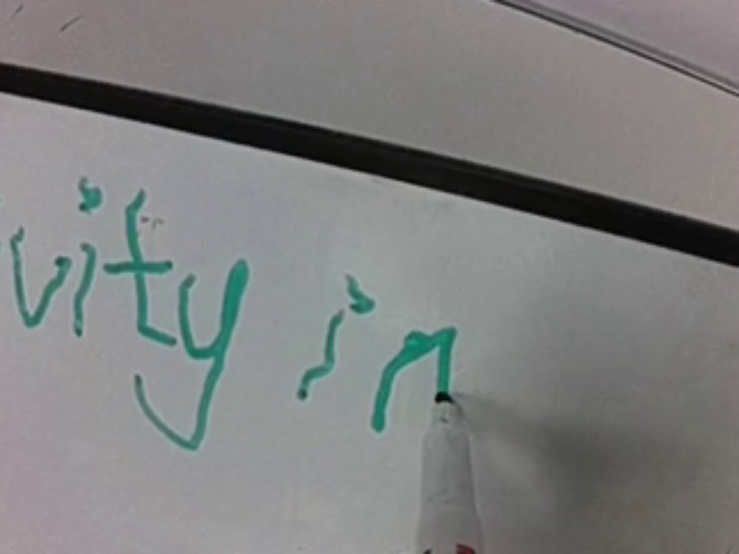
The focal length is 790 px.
Q1. Determine the distance from the marker at (447, 543) to the point at (122, 323). Use cm.
A1. 8.6 centimetres

Q2. If you measured straight from the point at (33, 479) to the point at (541, 168) with a ruler, what would you get in cm?
A2. 32.7 centimetres

Q3. In this photo, does the marker at (447, 543) lie less than 20 centimetres from the point the shot was taken from? Yes or no?
A3. Yes

Q4. How far apart, point to point, are the point at (271, 58) and the point at (737, 417) in cm?
A4. 43.1 centimetres

Q5. i need the depth for the point at (737, 417)
Use cm.
A5. 13.0 centimetres

Q6. Tell me the distance between the camera and the point at (122, 323). Use cm.
A6. 15.8 centimetres

